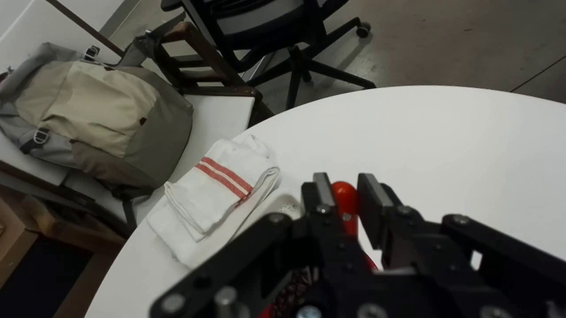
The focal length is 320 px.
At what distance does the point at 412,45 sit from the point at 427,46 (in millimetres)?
66

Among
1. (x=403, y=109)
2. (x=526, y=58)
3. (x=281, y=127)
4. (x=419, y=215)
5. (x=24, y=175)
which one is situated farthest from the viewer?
(x=526, y=58)

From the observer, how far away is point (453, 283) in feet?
0.28

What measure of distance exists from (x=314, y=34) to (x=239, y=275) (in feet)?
3.62

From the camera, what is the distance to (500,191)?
382 mm

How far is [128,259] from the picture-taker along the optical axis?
569 mm

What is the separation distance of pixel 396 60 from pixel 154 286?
1.36m

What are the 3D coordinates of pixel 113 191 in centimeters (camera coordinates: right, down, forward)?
(-46.7, 9.1, 90.1)

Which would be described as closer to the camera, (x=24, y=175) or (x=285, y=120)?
(x=285, y=120)

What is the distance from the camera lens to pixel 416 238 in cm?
10.4

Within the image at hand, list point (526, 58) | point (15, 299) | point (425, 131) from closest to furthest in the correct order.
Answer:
point (425, 131), point (15, 299), point (526, 58)

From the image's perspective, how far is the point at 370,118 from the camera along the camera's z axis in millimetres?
500

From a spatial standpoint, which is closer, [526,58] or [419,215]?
[419,215]

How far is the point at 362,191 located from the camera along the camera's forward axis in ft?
0.53

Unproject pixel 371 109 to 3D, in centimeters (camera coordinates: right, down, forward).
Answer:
(13.9, -7.8, 50.7)

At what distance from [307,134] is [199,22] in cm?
77.6

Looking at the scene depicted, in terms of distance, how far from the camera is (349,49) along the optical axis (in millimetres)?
1621

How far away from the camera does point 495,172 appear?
0.39m

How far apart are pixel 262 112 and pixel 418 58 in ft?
2.93

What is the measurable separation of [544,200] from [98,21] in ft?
10.80

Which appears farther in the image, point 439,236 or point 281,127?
point 281,127

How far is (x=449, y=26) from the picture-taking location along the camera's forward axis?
56.86 inches

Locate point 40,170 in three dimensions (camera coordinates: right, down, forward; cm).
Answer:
(-65.9, 3.3, 88.6)
